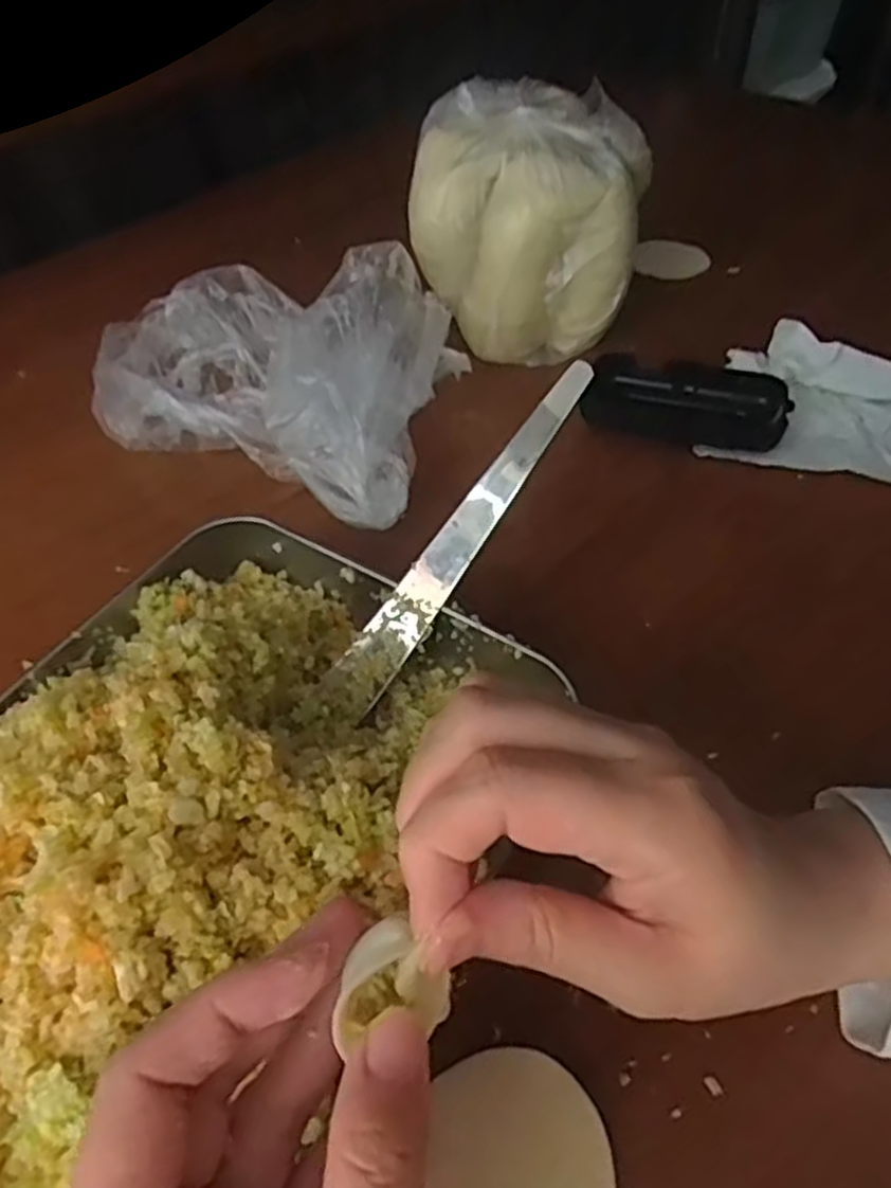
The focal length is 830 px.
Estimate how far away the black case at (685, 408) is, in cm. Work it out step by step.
Edge pixels: (586, 389), (788, 421)
Real size ~ 11.5 cm
Size in pixels = sqrt((788 - 586)**2 + (421 - 389)**2) = 205 px
Depth = focal length * real size / size in pixels = 830 * 11.5 / 205 = 46.6 cm
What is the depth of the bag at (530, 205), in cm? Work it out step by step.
Edge pixels: (526, 76), (525, 366)
Real size ~ 18.2 cm
Size in pixels = sqrt((526 - 525)**2 + (366 - 76)**2) = 290 px
Depth = focal length * real size / size in pixels = 830 * 18.2 / 290 = 52.1 cm
